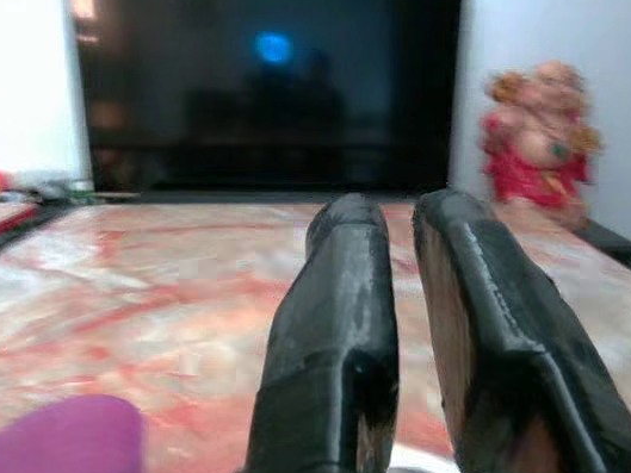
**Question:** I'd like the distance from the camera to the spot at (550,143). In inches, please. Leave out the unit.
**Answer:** 48

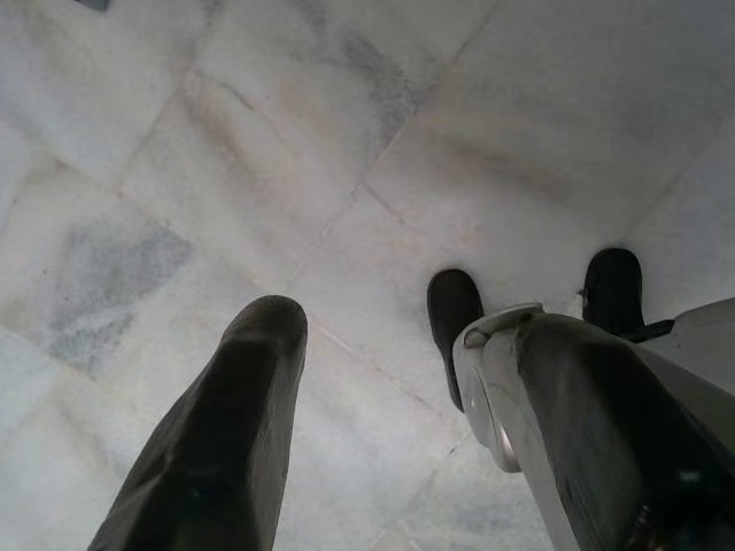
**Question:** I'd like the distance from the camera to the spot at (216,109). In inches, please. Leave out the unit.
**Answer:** 25

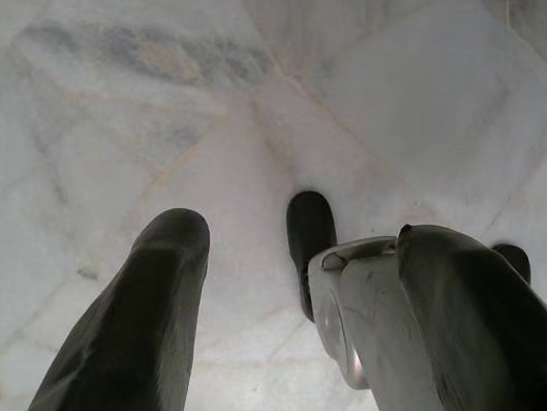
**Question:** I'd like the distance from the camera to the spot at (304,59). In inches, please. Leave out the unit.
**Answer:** 25

